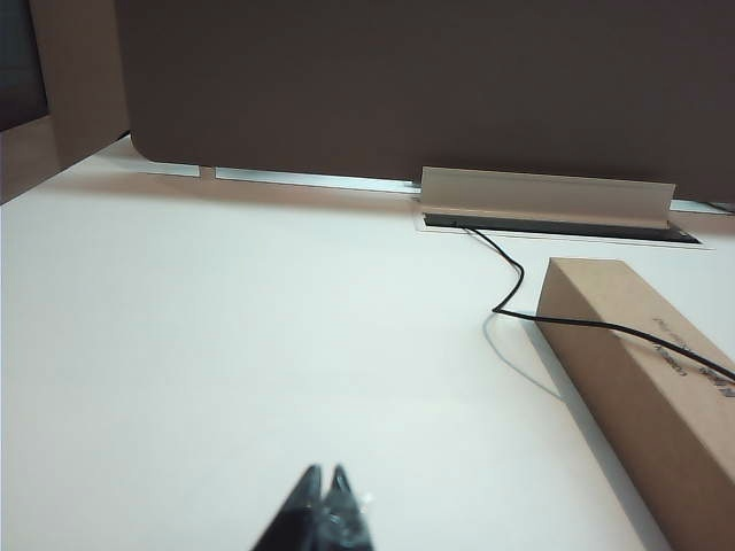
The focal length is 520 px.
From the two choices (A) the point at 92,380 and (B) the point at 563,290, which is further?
(B) the point at 563,290

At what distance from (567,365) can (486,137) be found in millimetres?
450

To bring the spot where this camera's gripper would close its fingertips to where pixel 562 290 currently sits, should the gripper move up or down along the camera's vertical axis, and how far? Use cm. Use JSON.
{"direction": "up", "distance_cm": 2.6}

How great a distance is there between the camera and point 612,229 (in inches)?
29.37

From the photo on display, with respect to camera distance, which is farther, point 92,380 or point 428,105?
point 428,105

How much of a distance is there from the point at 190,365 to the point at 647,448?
0.309 metres

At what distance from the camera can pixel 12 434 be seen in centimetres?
31.4

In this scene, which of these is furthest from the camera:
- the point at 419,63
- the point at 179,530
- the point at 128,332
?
the point at 419,63

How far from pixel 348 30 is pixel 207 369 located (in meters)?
0.512

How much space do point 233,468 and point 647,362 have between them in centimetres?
25.6

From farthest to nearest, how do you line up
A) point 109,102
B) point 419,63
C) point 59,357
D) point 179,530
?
point 109,102
point 419,63
point 59,357
point 179,530

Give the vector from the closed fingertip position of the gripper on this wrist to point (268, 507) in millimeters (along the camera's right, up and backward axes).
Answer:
(-50, -87, -187)

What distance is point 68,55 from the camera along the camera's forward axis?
92.93 inches

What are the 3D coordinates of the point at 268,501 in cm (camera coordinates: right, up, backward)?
(-6.0, -12.3, -28.6)

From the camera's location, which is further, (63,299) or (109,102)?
(109,102)

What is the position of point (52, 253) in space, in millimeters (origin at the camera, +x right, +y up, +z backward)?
(-331, 24, -534)

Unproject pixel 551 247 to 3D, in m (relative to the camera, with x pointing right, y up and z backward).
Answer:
(0.222, 0.038, -0.665)

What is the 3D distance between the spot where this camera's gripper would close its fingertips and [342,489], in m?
0.218

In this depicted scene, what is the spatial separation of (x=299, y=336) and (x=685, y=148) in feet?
2.214

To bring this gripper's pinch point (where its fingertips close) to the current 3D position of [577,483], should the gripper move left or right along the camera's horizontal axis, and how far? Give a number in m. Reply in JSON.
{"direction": "right", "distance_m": 0.129}

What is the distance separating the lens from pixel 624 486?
0.316 metres

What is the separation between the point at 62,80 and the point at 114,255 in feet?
7.875

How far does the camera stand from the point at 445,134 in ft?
2.522

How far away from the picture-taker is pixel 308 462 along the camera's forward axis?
12.32 inches

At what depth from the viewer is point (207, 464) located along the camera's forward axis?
30.5cm

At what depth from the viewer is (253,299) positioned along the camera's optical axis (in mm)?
482

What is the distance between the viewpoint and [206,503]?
28.1cm
